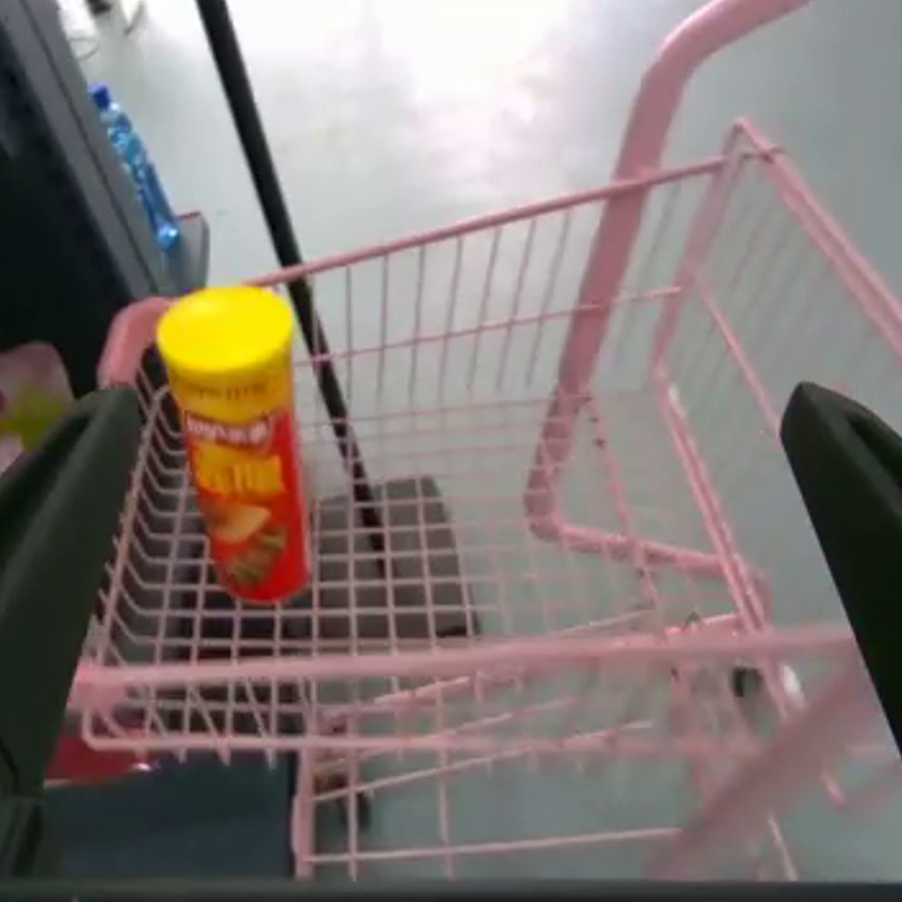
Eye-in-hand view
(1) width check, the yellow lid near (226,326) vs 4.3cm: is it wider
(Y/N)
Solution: Y
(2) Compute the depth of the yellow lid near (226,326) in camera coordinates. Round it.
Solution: 43cm
